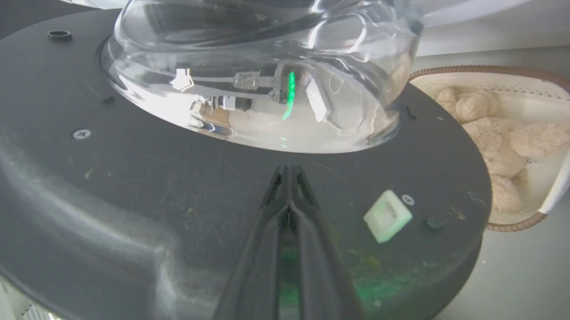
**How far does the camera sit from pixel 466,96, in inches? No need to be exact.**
about 16in

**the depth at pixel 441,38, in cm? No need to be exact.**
about 35cm

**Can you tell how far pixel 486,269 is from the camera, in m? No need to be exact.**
about 0.44m

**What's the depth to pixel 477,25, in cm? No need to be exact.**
about 28cm

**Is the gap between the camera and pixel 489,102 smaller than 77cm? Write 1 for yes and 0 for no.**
1

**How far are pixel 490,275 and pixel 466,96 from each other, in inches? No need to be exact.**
about 15in

